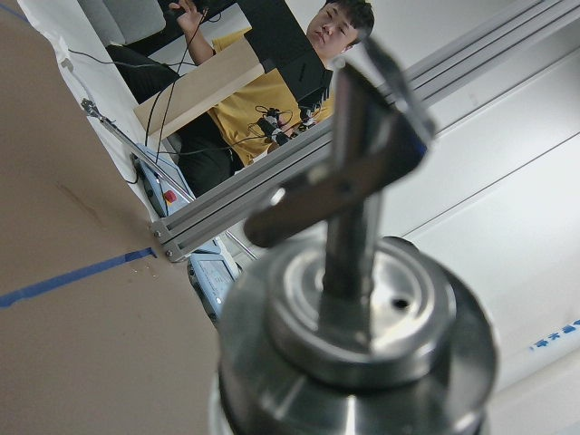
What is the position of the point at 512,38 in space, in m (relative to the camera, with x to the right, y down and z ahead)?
(0.303, -0.243, 0.571)

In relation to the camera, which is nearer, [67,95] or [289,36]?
[67,95]

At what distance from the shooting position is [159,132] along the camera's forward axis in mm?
1267

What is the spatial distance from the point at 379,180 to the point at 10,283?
330mm

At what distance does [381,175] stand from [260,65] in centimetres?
122.5

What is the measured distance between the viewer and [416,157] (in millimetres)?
115

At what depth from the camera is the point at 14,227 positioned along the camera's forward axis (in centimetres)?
36.7

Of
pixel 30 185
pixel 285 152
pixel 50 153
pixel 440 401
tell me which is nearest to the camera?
pixel 440 401

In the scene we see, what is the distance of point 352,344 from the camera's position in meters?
0.12

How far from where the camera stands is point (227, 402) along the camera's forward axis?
13.4 centimetres

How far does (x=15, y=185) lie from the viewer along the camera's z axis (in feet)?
1.32

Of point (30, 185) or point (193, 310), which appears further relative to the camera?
point (193, 310)

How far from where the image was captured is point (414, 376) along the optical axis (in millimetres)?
121

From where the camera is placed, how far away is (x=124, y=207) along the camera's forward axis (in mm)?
589

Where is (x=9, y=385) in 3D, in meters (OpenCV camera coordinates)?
(-0.189, 0.114, 0.280)

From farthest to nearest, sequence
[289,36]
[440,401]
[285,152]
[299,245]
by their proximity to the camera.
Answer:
[289,36], [285,152], [299,245], [440,401]

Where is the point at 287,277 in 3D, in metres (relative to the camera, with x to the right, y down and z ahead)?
(-0.001, 0.021, 0.145)

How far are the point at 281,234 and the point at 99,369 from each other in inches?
12.30

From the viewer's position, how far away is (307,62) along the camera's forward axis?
1.24 meters

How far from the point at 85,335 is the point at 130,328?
71 mm

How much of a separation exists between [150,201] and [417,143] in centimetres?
93.3

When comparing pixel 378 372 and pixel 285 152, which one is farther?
pixel 285 152

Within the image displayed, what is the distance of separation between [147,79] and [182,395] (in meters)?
1.22
